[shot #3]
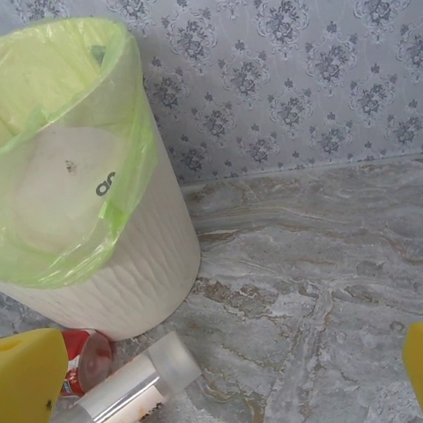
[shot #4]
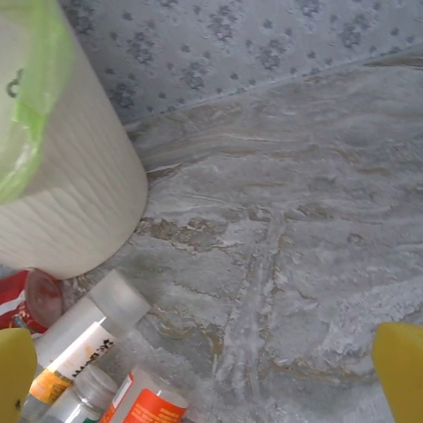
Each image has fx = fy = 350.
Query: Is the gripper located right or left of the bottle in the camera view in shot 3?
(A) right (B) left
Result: A
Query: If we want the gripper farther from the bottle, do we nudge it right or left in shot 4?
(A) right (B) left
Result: A
